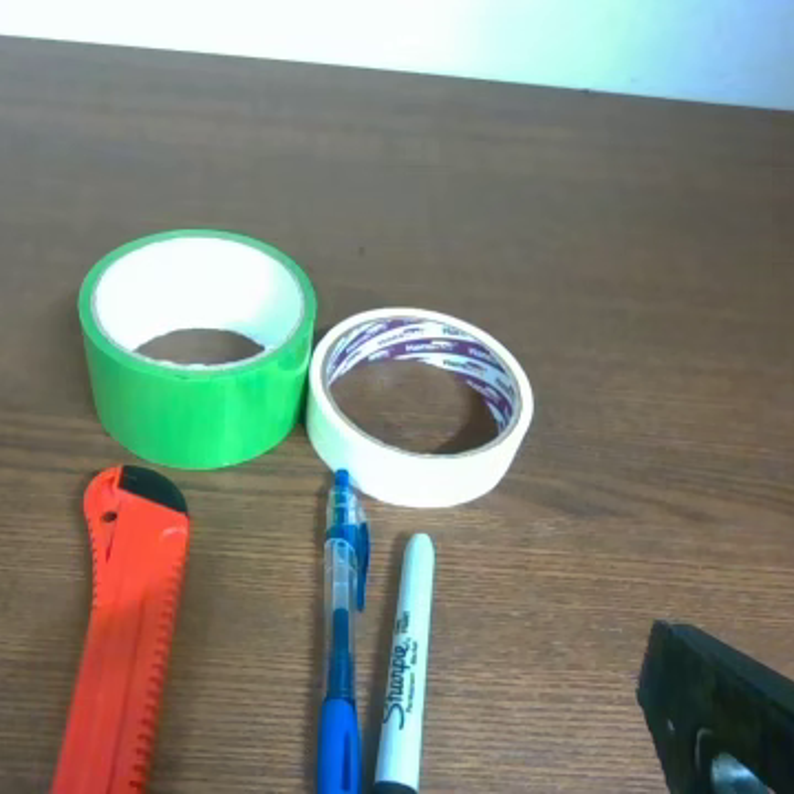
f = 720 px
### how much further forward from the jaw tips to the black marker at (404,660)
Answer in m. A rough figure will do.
about 0.10m

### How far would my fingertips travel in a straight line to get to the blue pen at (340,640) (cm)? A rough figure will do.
about 14cm

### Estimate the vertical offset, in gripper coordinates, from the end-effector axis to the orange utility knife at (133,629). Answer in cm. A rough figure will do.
9cm down

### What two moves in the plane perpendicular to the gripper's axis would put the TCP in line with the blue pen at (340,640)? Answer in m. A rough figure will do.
0.01m right and 0.10m down

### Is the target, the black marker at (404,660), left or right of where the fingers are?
right

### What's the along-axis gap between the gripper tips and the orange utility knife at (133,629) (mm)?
about 98mm

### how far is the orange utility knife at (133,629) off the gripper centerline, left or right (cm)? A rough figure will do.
5cm left

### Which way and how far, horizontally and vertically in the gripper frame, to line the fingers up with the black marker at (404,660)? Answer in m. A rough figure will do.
0.03m right and 0.10m down

